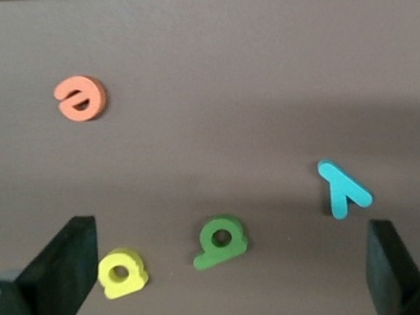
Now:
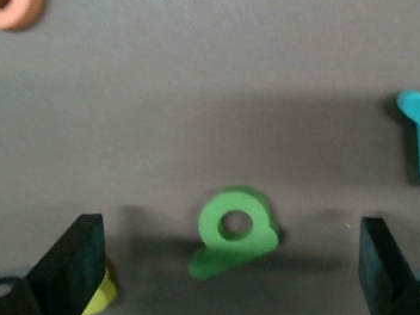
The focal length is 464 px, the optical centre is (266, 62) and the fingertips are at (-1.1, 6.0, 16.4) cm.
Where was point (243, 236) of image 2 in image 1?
[226, 244]
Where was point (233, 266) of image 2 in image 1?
[220, 262]
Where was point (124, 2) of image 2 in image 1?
[156, 102]
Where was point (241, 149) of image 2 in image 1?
[225, 193]
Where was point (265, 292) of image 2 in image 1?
[241, 277]
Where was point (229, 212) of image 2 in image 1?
[218, 231]
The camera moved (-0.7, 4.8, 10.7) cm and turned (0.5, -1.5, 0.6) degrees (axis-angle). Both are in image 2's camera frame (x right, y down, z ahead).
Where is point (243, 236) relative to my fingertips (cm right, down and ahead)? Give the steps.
Match in image 1: (226, 244)
Lens distortion: small, but the shift is too small to rely on once the turn is undone
Depth by eye: about 15.6 cm
Right of the camera = (x - centre x) * depth / focal length = (243 - 266) * 15.6 / 464 = -0.8 cm
Down from the camera = (y - centre y) * depth / focal length = (236 - 62) * 15.6 / 464 = 5.9 cm
From the fingertips = (right, down, depth) - fingertips = (-0.8, 5.9, 15.6) - (-1.1, 6.0, 16.4) = (0.3, -0.1, -0.8) cm
Between the fingers? yes
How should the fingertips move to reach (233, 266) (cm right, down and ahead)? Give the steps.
Match in image 1: (220, 262)
Lens distortion: small
Without the rotation = (220, 262) rotated by (-0.5, 1.5, -0.6) degrees = (234, 267)
Parallax in x = 234 - 233 = 1 px, too small to triangulate
Depth by eye: about 15.5 cm
Right of the camera = (x - centre x) * depth / focal length = (233 - 266) * 15.5 / 464 = -1.1 cm
Down from the camera = (y - centre y) * depth / focal length = (266 - 62) * 15.5 / 464 = 6.8 cm
From the fingertips = (right, down, depth) - fingertips = (-1.1, 6.8, 15.5) - (-1.1, 6.0, 16.4) = (0.0, 0.8, -0.9) cm
Between the fingers? yes
